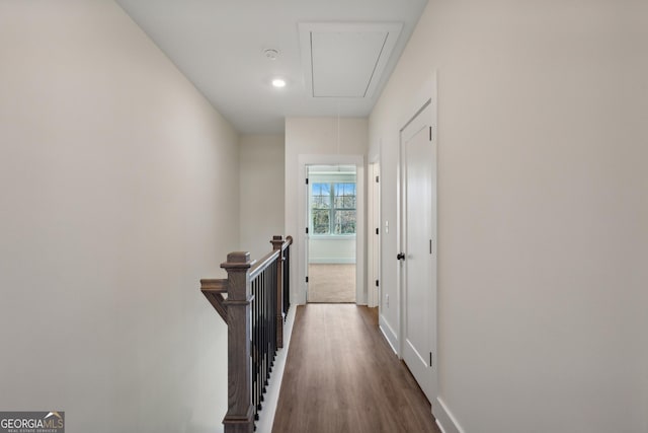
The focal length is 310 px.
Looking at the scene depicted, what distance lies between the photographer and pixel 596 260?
32.0 inches

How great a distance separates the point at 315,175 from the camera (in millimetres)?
8320

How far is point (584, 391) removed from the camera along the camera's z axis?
2.81 feet

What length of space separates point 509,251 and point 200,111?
141 inches

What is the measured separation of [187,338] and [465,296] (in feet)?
9.61

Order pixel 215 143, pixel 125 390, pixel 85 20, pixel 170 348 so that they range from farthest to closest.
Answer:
1. pixel 215 143
2. pixel 170 348
3. pixel 125 390
4. pixel 85 20

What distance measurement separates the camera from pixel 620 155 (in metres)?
0.75

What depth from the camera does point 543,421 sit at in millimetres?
1009

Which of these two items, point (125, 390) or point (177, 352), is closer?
point (125, 390)

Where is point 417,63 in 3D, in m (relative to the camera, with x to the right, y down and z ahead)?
(0.68, -1.12, 2.24)

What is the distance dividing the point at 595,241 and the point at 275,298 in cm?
247

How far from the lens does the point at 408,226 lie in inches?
98.8

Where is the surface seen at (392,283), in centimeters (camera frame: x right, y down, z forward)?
(69, 67, 309)

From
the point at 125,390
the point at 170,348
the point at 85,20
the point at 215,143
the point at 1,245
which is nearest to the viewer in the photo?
the point at 1,245

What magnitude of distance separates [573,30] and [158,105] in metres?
2.83

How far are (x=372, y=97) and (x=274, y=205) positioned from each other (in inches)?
103

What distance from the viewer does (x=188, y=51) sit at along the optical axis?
2666mm

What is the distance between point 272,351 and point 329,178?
246 inches

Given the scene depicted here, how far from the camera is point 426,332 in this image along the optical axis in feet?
6.81

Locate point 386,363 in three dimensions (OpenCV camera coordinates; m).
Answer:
(0.53, 1.26, 2.63)

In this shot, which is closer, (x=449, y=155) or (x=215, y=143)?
(x=449, y=155)

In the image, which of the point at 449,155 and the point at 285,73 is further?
the point at 285,73

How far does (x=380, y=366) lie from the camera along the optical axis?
2.57 meters
